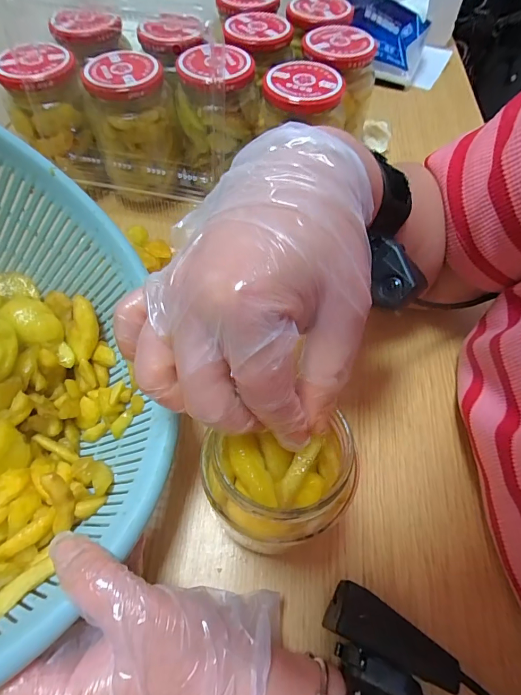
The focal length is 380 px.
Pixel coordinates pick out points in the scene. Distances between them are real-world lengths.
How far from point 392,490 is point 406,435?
47mm

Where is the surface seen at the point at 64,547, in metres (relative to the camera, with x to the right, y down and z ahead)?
(-0.094, 0.098, 0.171)

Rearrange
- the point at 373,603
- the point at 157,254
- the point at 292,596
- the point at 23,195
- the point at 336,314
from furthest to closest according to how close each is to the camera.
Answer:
the point at 157,254, the point at 23,195, the point at 292,596, the point at 373,603, the point at 336,314

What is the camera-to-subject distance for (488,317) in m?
0.315

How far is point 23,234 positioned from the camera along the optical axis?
11.30 inches

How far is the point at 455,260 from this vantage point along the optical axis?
0.965ft

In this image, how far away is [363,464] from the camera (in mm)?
288

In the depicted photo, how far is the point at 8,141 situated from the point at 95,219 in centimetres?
6.4

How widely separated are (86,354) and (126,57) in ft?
0.933

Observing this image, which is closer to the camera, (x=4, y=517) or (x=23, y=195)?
(x=4, y=517)

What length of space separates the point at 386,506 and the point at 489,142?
253 mm

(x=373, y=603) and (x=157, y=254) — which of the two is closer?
(x=373, y=603)

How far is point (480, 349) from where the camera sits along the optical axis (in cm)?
30.0

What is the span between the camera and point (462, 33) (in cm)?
83.0

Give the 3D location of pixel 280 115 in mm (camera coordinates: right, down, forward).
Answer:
(16, -199, 354)

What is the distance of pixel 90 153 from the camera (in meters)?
0.385

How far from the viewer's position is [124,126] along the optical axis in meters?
0.362

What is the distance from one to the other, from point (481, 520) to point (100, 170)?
0.467 m

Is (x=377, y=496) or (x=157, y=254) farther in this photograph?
(x=157, y=254)

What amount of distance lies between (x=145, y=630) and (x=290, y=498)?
0.083 metres

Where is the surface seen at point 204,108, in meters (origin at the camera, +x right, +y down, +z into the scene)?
(-0.053, -0.216, 0.369)

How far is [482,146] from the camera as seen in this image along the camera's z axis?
0.866ft

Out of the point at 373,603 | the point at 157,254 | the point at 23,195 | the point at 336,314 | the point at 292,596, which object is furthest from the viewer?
the point at 157,254
